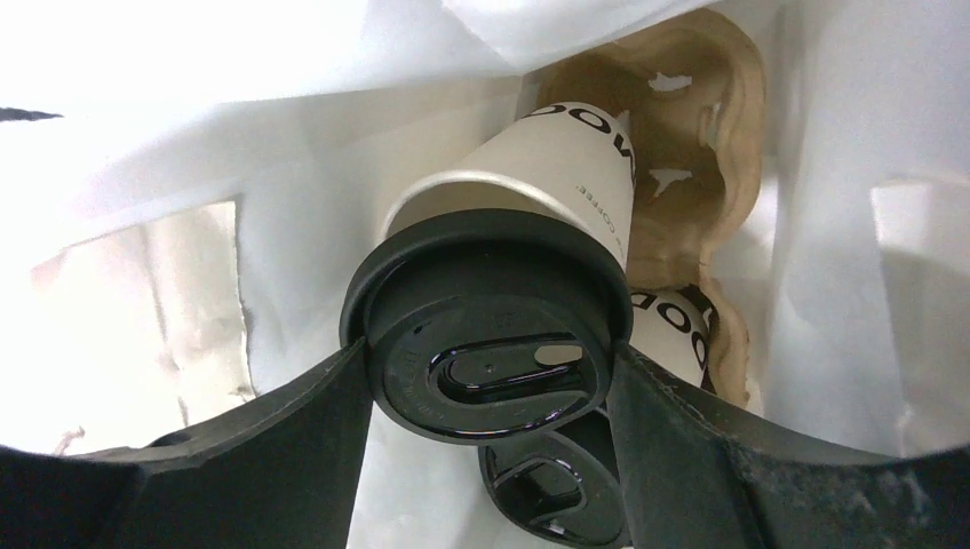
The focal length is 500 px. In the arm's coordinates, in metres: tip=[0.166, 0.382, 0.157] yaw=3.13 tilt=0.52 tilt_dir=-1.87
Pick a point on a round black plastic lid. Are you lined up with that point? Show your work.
Round black plastic lid: pixel (486, 308)
Spot straight below the gripper: (487, 341)
Gap right in the picture ≈ -0.003 m
Gap up in the picture ≈ 0.023 m
Picture right, in the arm's axes = (cos(yaw), sin(yaw)) = (cos(3.13), sin(3.13)) = (-1.000, 0.012)
Picture up, in the arm's axes = (-sin(yaw), cos(yaw)) = (-0.012, -1.000)
Move = gap right × picture right + gap up × picture up = -0.003 × (-1.000, 0.012) + 0.023 × (-0.012, -1.000) = (0.003, -0.023) m
New position = tip + move = (0.166, 0.382) + (0.003, -0.023) = (0.169, 0.359) m
Distance to move = √(0.003² + (-0.023)²) = 0.023 m
Lined up (within 0.02 m)? 0.023 ≥ 0.02, so no
